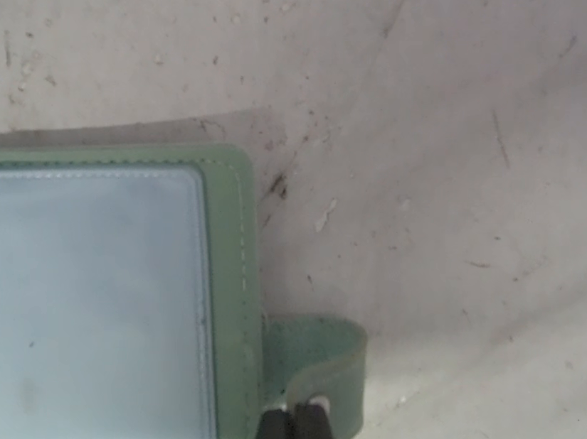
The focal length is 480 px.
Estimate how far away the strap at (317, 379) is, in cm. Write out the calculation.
Real size ~ 2.6 cm
Opposite edges: (264, 377), (364, 382)
Size in pixels = sqrt((364 - 264)**2 + (382 - 377)**2) = 100 px
Depth = focal length * real size / size in pixels = 480 * 2.6 / 100 = 12.5 cm
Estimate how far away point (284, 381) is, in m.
0.123
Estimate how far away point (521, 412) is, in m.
0.130
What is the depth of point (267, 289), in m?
0.120
